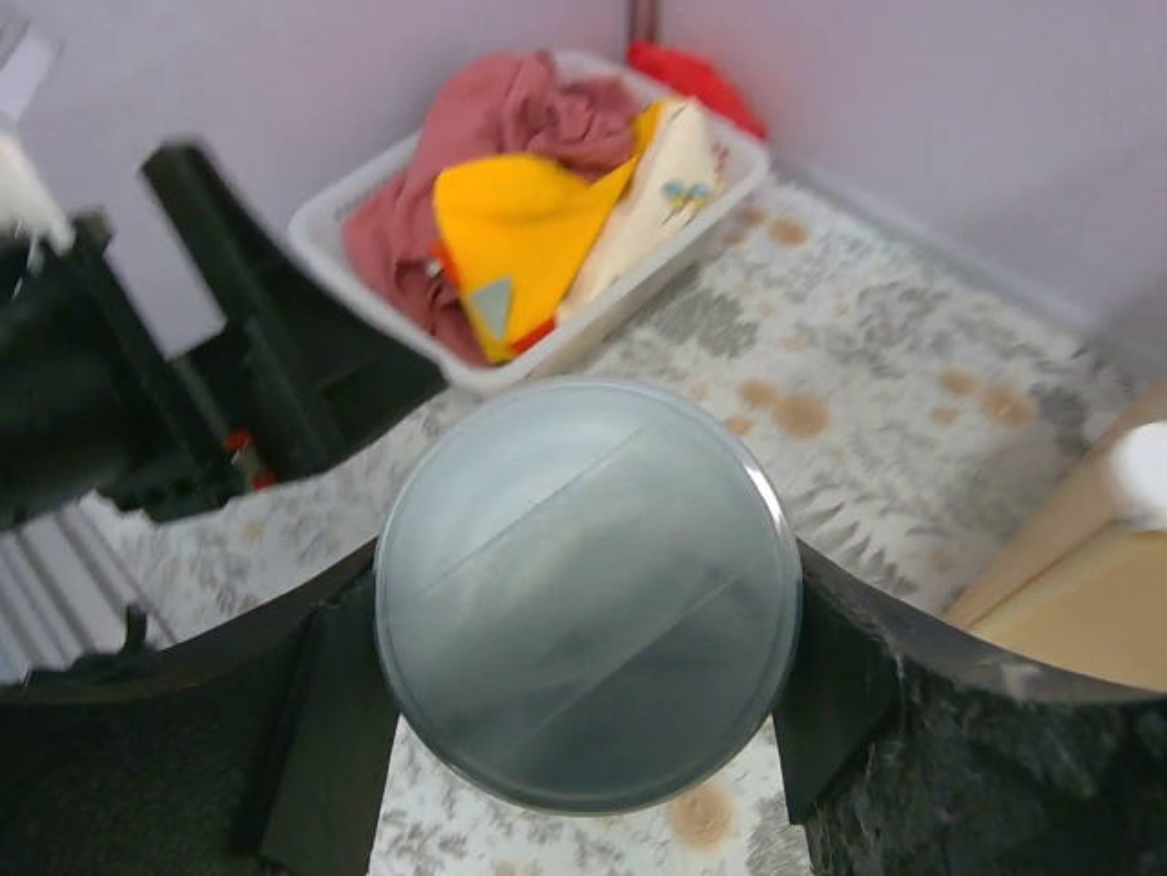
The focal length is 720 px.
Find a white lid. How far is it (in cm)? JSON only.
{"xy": [1140, 451], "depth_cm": 21.4}
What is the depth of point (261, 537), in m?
0.551
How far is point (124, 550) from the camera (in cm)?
54.7
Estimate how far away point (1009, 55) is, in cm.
55.5
